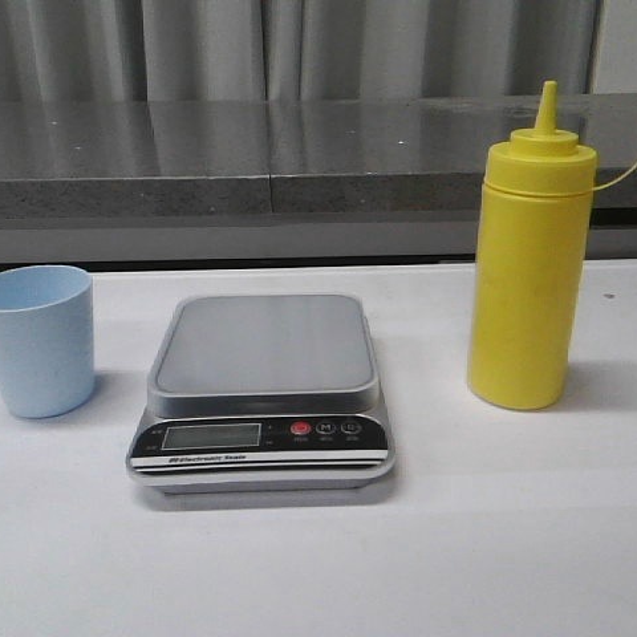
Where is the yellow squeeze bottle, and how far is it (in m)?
(539, 186), 0.369 m
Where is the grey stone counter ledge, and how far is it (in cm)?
(177, 155), 124.3 cm
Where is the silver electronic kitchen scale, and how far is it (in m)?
(222, 417), 0.385 m
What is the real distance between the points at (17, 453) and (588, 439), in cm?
34.6
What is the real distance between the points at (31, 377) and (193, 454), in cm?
12.9
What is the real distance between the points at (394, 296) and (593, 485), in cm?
28.2
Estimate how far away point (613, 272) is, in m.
0.648
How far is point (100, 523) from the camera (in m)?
0.339
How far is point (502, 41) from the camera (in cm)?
119.5
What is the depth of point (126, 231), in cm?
66.0
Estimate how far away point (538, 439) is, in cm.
40.0
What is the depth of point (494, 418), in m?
0.419
